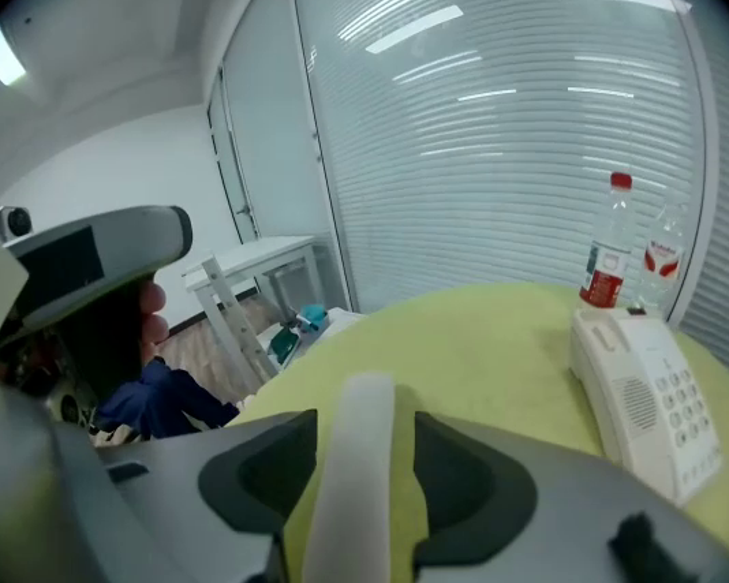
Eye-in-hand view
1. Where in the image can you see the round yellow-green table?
(497, 347)
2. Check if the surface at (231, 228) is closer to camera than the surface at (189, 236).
no
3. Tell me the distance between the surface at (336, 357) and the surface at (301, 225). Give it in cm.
98.3cm
